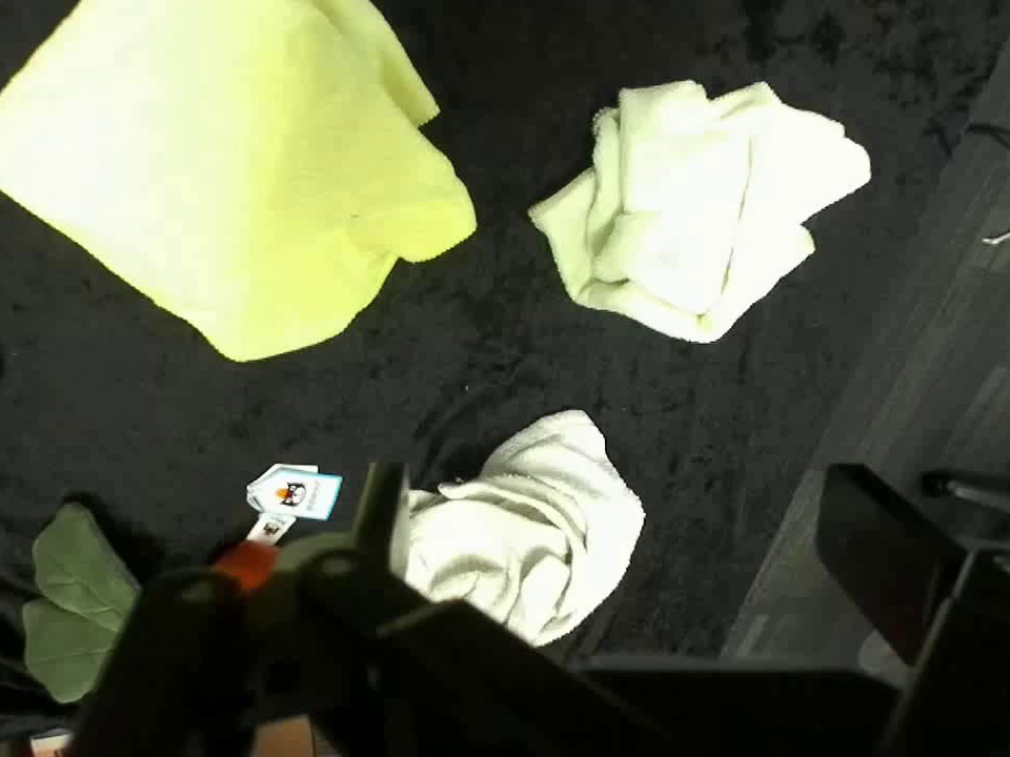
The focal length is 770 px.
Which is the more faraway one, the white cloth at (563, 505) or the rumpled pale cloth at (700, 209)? the white cloth
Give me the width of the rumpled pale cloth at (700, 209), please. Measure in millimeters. approximately 130 mm
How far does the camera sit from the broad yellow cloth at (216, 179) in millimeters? approximately 344 mm
